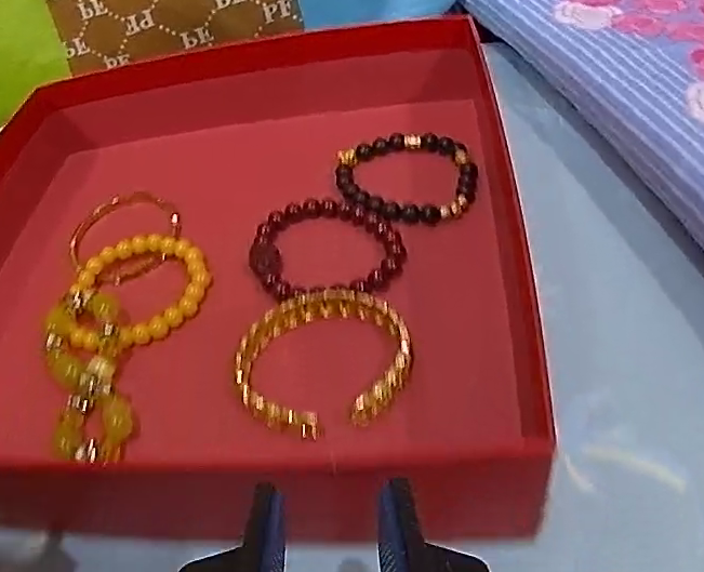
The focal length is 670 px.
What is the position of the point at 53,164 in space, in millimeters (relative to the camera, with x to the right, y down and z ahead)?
(-168, -71, 350)

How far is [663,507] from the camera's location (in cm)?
16.9

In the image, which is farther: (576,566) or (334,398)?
(334,398)

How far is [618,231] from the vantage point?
25.0 cm

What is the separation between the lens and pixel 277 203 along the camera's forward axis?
29.6 cm

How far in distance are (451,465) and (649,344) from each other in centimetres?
10.7

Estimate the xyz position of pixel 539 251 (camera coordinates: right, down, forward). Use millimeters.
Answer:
(71, -14, 250)

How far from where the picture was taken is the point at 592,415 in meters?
0.19

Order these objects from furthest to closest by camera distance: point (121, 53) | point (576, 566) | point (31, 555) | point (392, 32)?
1. point (121, 53)
2. point (392, 32)
3. point (31, 555)
4. point (576, 566)

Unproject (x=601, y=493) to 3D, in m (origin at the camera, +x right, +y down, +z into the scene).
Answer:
(0.072, 0.058, 0.175)

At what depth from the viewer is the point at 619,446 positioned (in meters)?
0.19

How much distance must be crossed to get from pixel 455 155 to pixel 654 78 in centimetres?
9.6

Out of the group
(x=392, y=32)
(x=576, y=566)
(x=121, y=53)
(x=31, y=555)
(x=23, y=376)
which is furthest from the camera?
(x=121, y=53)

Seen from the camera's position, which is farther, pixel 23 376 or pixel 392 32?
pixel 392 32

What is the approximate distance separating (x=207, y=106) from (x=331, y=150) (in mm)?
78

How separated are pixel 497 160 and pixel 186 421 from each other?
0.477ft

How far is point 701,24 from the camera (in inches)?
11.45

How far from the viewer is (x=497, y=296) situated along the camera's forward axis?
235 mm

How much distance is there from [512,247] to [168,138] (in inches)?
8.54

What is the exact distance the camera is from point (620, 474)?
179 mm

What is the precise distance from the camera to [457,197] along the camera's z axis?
27.0 cm

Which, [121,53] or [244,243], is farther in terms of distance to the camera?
[121,53]

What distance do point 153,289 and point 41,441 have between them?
80 mm
